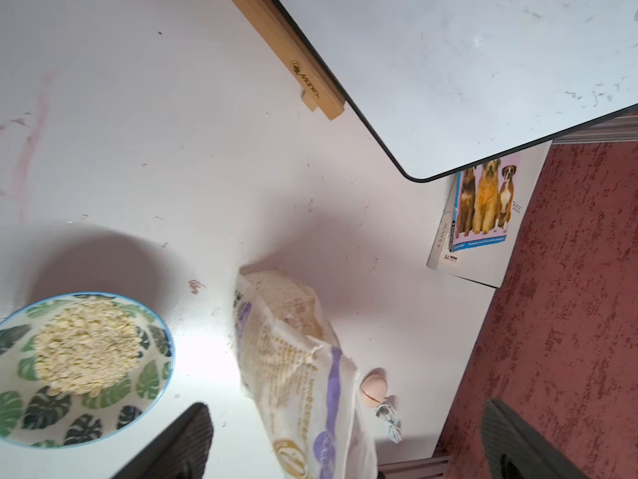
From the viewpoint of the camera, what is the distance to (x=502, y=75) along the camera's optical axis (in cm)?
23.8

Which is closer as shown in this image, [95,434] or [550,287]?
[95,434]

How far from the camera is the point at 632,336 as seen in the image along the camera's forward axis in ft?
1.490

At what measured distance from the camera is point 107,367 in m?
0.280

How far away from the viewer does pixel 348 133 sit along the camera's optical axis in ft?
1.217

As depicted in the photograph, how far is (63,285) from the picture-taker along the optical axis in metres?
0.277

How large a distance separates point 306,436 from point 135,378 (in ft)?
0.572

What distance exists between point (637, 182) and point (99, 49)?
2.661 ft

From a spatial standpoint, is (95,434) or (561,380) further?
(561,380)

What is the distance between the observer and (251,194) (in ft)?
1.092

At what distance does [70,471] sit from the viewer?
0.307 m

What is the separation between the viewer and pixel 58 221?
26.6 cm

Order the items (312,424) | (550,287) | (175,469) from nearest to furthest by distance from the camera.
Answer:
(175,469) < (312,424) < (550,287)

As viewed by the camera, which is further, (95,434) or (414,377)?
(414,377)

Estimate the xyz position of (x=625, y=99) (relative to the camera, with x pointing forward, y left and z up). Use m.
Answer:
(0.218, -0.246, 0.105)

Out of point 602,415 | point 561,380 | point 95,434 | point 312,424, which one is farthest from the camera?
point 561,380

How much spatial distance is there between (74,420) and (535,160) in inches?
30.19

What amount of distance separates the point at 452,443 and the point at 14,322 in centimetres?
76.8

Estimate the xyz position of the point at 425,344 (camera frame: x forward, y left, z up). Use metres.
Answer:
(0.525, -0.196, -0.180)

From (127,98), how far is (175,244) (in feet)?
0.407

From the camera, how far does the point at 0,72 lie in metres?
0.237

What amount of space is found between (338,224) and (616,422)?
0.557 m

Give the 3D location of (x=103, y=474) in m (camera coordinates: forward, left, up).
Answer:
(0.320, 0.218, -0.224)
